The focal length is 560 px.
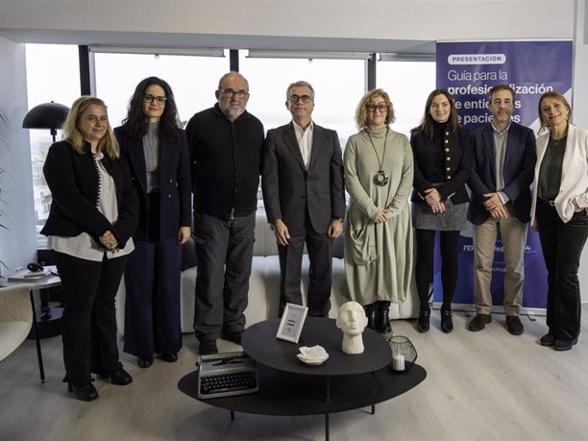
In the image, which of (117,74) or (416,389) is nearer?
(416,389)

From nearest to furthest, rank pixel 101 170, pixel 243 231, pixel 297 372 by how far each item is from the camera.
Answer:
1. pixel 297 372
2. pixel 101 170
3. pixel 243 231

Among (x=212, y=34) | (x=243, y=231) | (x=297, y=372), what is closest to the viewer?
(x=297, y=372)

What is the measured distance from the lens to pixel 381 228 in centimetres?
362

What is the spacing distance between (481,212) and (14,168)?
353cm

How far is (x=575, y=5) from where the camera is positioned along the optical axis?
4.36m

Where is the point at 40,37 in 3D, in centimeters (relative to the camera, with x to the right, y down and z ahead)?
(-197, -142, 439)

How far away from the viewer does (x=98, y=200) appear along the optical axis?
9.09ft

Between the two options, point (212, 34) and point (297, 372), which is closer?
point (297, 372)

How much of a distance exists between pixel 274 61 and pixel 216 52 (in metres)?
0.56

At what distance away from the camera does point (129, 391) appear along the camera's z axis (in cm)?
301

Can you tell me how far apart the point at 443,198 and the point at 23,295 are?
8.27 feet

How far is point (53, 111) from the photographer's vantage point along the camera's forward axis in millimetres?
4122

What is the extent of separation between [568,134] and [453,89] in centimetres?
114

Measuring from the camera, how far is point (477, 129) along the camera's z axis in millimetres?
3924

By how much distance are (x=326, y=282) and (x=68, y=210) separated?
1.69 m

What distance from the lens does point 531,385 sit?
3025 mm

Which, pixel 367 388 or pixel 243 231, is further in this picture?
pixel 243 231

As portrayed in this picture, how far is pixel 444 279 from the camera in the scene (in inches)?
153

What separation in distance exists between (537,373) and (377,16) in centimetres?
285

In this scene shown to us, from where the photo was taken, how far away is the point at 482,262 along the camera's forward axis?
393 cm

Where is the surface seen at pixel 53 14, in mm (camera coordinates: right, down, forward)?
(-1756, -1501, 4106)

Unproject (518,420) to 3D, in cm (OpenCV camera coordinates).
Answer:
(108, 96, 265)
